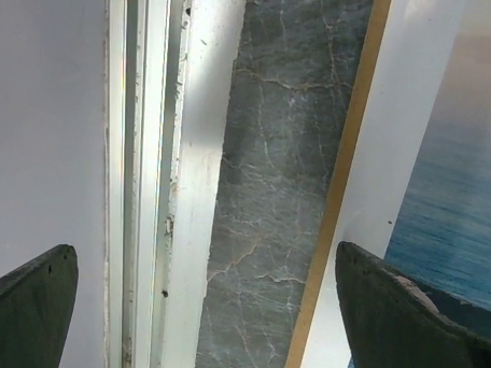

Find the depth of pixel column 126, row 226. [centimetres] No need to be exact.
25 centimeters
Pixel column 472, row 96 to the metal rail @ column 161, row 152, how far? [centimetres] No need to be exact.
12 centimeters
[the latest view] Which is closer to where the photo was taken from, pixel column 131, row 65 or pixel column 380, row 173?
pixel column 380, row 173
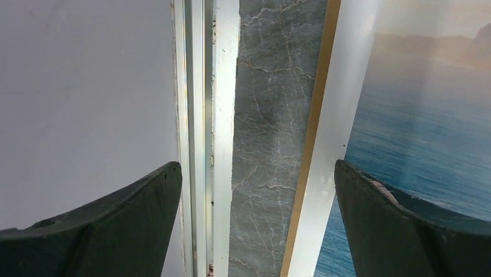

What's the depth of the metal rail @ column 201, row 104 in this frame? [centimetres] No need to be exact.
22 centimeters
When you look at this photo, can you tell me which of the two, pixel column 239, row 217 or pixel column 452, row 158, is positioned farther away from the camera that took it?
pixel column 239, row 217
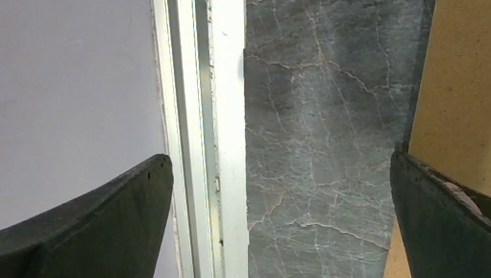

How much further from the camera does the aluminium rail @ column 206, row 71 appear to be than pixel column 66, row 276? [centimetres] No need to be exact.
12 centimeters
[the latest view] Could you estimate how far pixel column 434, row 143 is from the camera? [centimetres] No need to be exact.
14 centimeters
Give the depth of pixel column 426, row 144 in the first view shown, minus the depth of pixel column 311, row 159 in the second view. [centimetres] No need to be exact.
-2 centimeters
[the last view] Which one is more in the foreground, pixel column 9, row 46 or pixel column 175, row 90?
pixel column 9, row 46
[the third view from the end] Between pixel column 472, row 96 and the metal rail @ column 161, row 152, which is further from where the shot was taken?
the metal rail @ column 161, row 152
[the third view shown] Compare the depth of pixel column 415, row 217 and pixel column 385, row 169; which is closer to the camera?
pixel column 415, row 217
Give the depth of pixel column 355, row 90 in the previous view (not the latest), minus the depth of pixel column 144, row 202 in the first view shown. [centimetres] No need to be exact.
-10 centimeters
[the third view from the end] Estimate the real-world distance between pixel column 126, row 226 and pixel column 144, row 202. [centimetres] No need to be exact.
3 centimeters
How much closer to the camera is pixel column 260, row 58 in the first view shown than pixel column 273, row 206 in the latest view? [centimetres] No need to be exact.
4 centimeters
